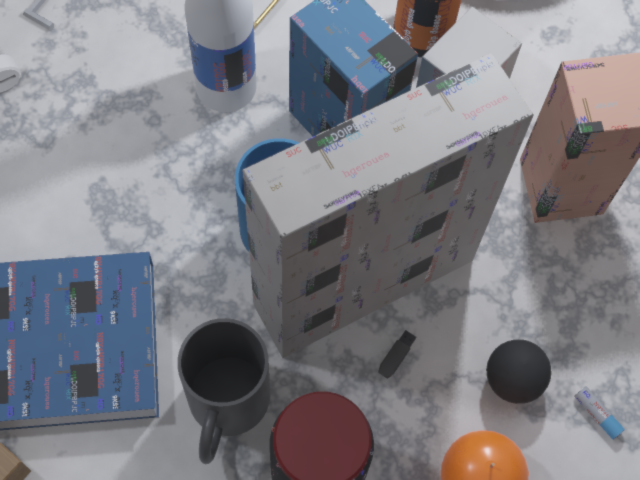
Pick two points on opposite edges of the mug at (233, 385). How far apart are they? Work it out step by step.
Actual span ≈ 6.8 cm
Opposite edges: (186, 397), (268, 377)
Span in the image = √((268 - 186)² + (397 - 377)²) = 84 px
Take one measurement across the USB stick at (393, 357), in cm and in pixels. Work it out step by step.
Actual span ≈ 4.6 cm
Opposite edges: (382, 375), (410, 334)
Span in the image = √((410 - 382)² + (375 - 334)²) = 50 px
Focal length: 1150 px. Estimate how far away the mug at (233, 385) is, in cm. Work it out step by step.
Distance = focal length · actual span / span in the image = 1150 · 6.8 / 84 = 93.1 cm
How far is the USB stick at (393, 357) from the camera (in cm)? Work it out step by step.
Distance = focal length · actual span / span in the image = 1150 · 4.6 / 50 = 105.8 cm
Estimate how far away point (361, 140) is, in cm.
79.6
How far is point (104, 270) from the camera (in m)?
1.025
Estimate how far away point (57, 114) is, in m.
1.119
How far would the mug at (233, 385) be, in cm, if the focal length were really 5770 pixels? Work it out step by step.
Distance = focal length · actual span / span in the image = 5770 · 6.8 / 84 = 467.1 cm
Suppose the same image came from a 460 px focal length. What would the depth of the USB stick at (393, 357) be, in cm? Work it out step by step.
Distance = focal length · actual span / span in the image = 460 · 4.6 / 50 = 42.3 cm
